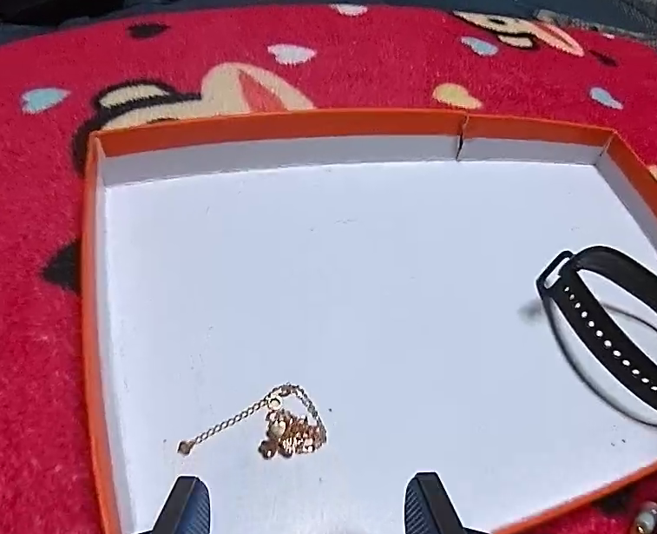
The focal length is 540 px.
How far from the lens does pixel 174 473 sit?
15.4cm

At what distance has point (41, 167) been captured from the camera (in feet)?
0.807

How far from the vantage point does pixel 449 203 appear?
0.259 m

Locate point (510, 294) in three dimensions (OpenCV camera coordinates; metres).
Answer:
(0.081, 0.011, 0.227)

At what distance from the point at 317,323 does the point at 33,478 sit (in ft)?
0.385

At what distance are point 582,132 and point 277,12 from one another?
0.249 metres

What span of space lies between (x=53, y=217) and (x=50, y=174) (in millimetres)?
34

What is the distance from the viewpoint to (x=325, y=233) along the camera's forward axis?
0.758 feet

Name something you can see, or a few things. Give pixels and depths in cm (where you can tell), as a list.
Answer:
- shallow tray [272, 128]: 23.9 cm
- gold chain [280, 427]

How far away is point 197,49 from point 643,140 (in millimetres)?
336

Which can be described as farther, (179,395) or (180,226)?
(180,226)

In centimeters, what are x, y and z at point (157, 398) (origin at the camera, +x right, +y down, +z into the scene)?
(-5.8, 4.3, 17.0)

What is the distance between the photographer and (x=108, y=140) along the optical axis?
213mm

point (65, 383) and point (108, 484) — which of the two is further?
point (65, 383)

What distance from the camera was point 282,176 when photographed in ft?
0.823

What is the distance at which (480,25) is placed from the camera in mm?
445

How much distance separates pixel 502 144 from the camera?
0.286 metres

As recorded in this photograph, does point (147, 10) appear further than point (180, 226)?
Yes
